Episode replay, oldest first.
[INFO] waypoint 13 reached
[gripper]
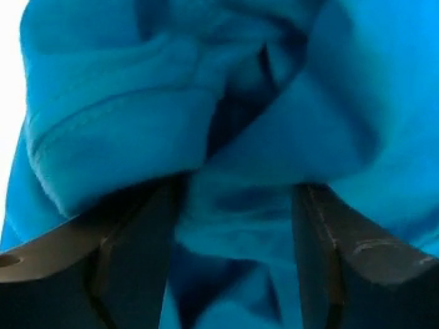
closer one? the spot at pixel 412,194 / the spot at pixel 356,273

The spot at pixel 356,273.

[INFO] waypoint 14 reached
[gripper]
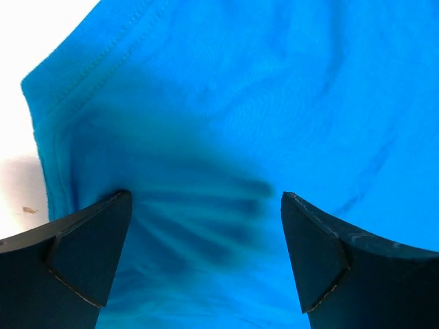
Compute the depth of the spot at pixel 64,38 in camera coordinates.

0.117 metres.

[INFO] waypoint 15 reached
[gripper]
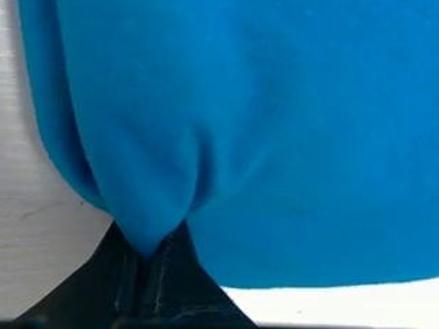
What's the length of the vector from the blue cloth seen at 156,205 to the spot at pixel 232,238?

0.035 metres.

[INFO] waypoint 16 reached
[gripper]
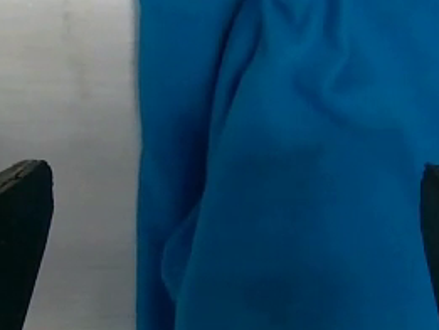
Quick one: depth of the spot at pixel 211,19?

0.205 metres.

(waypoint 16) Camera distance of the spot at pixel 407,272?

0.213 metres.

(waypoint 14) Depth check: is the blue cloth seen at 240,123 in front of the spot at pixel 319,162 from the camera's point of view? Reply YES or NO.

YES.

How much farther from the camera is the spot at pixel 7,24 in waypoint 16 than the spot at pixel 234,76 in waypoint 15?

0.066 metres.

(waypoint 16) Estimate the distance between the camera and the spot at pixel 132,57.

0.210 metres.

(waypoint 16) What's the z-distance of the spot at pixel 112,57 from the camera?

0.209 metres.

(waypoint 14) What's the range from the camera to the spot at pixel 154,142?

0.139 metres.

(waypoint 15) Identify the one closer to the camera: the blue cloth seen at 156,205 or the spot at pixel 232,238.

The blue cloth seen at 156,205.

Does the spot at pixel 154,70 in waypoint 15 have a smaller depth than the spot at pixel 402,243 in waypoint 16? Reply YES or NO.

YES.

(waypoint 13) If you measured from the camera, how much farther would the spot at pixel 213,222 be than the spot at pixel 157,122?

0.032 metres.

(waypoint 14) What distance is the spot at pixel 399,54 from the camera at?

0.161 metres.

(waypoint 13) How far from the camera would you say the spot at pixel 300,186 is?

0.124 metres.

